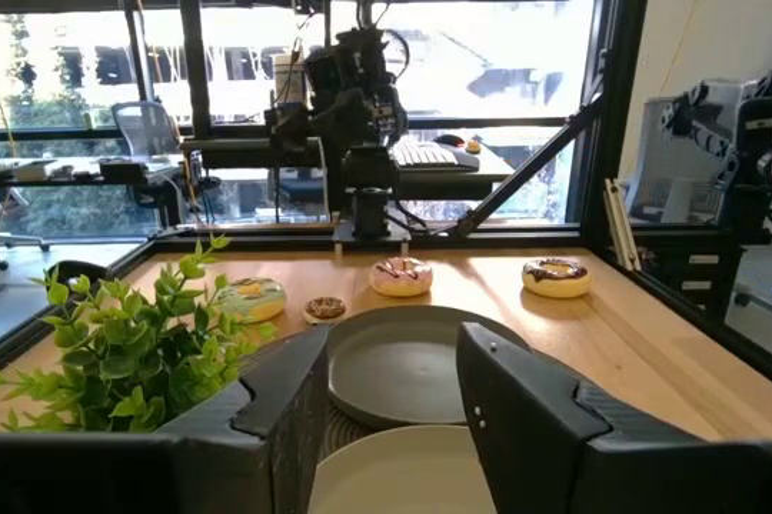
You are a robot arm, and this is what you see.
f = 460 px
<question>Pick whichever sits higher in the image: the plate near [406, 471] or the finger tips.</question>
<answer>the finger tips</answer>
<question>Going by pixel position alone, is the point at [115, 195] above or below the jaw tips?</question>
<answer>above</answer>
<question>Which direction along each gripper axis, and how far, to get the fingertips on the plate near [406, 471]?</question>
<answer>23 millimetres to the right; 182 millimetres down; 145 millimetres forward</answer>
